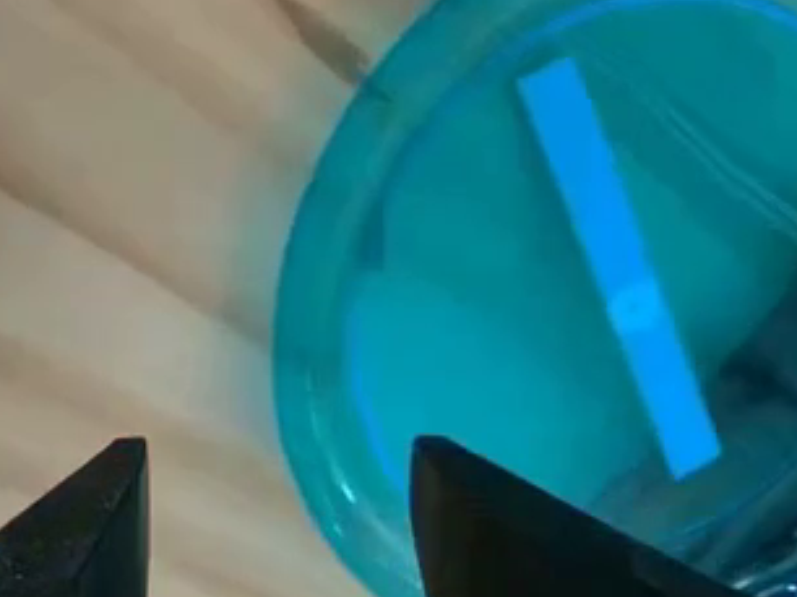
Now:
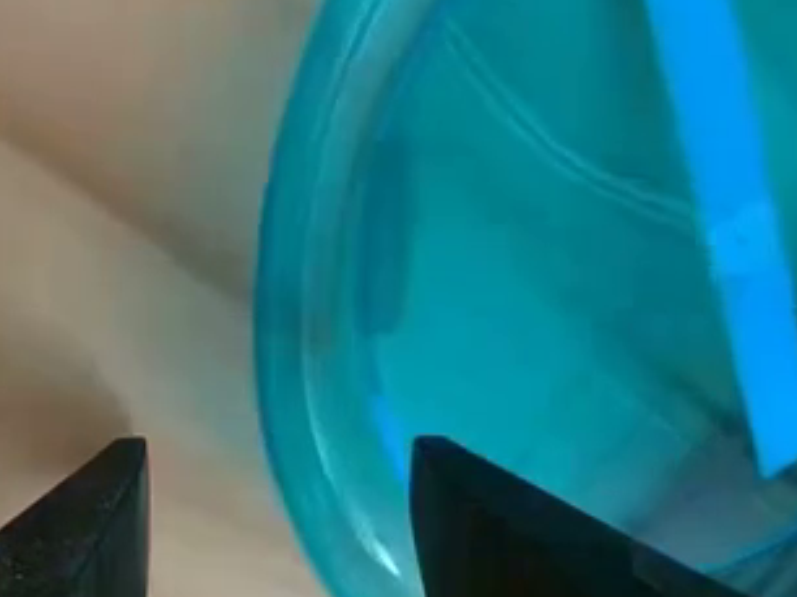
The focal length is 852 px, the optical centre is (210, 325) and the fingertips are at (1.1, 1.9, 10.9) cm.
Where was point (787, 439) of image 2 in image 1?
[692, 449]
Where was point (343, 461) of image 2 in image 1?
[340, 452]
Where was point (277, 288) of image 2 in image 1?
[289, 333]
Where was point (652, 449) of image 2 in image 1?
[583, 449]
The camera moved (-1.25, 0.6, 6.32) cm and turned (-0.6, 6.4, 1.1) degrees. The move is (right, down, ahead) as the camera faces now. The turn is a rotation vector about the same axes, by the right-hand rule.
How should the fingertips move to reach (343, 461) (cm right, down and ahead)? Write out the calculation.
In image 1: (340, 452)
Lens distortion: small
With the camera's turn undone = (340, 452) rotated by (0.6, -6.4, -1.1) degrees = (246, 440)
Disparity in x = 246 - 343 = -97 px
Pixels from centre = 246 - 210 = 36 px
Depth = (focal length * move right - pixels from centre * move ahead) / disparity = (852 * (-1.25) - 36 * 6.32) / (-97) = (-1065 - 227.52) / (-97) = -1292.52 / (-97) = 13.3 cm
Right of the camera = (x - centre x) * depth / focal length = (343 - 210) * 13.3 / 852 = 2.1 cm
Down from the camera = (y - centre y) * depth / focal length = (461 - 325) * 13.3 / 852 = 2.1 cm
Offset = (right, down, depth) - fingertips = (2.1, 2.1, 13.3) - (1.1, 1.9, 10.9) = (1.0, 0.2, 2.4) cm
Between the fingers? no
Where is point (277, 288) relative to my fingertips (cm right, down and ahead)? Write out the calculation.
In image 1: (289, 333)
Lens distortion: small
With the camera's turn undone = (289, 333) rotated by (0.6, -6.4, -1.1) degrees = (194, 323)
Disparity in x = 194 - 277 = -83 px
Pixels from centre = 194 - 210 = -16 px
Depth = (focal length * move right - pixels from centre * move ahead) / disparity = (852 * (-1.25) - (-16) * 6.32) / (-83) = (-1065 - (-101.12)) / (-83) = -963.88 / (-83) = 11.6 cm
Right of the camera = (x - centre x) * depth / focal length = (277 - 210) * 11.6 / 852 = 0.9 cm
Down from the camera = (y - centre y) * depth / focal length = (288 - 325) * 11.6 / 852 = -0.5 cm
Offset = (right, down, depth) - fingertips = (0.9, -0.5, 11.6) - (1.1, 1.9, 10.9) = (-0.2, -2.4, 0.7) cm
Between the fingers? no
